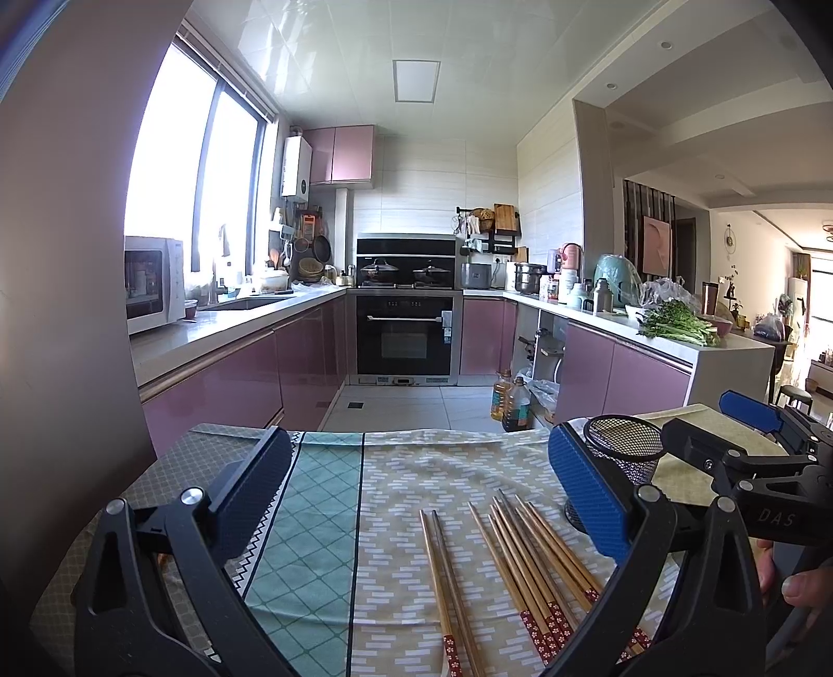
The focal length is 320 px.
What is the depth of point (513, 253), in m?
2.89
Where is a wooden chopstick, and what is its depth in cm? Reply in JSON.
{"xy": [455, 593], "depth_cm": 18.2}
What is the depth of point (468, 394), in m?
2.45
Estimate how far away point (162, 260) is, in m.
0.63
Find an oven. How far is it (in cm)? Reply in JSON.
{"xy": [406, 332], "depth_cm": 249.1}
